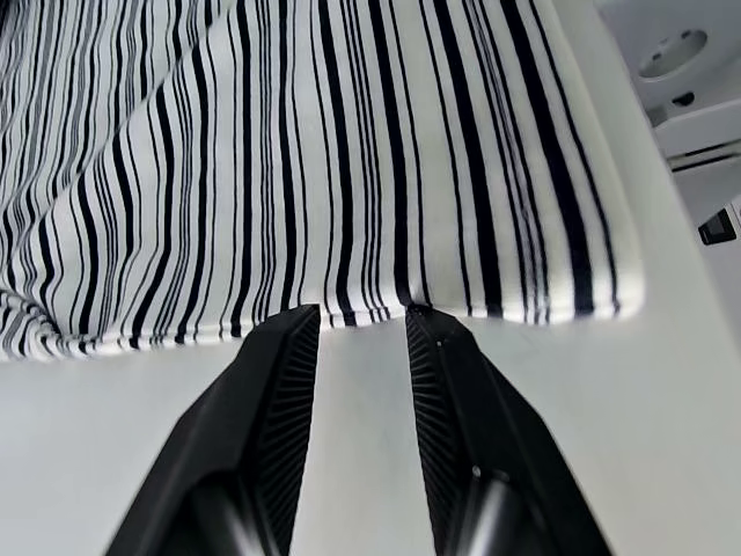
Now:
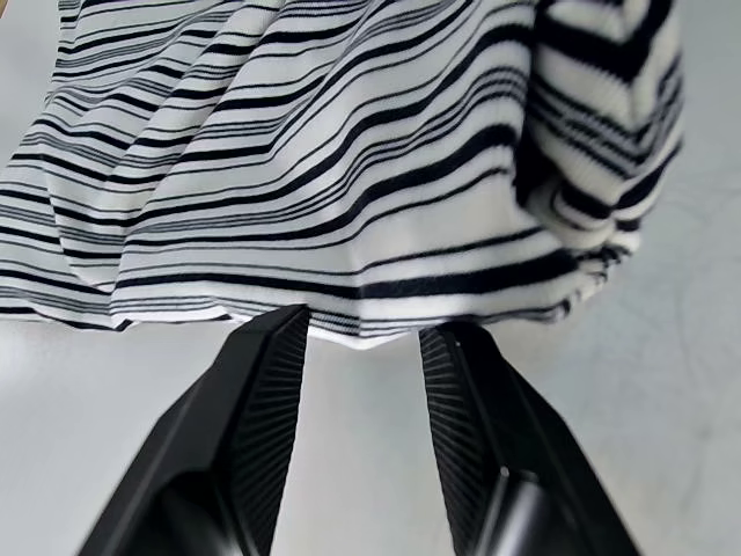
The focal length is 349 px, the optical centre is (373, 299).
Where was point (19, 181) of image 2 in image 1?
out of view
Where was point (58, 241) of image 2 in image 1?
out of view
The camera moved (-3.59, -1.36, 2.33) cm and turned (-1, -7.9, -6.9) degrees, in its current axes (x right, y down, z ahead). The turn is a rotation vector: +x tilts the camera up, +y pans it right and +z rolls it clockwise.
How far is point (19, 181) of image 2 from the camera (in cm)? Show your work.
In image 1: out of view, so can't triangulate
Depth ≈ 18.0 cm
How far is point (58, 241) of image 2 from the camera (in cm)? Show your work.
In image 1: out of view, so can't triangulate
Depth ≈ 17.0 cm
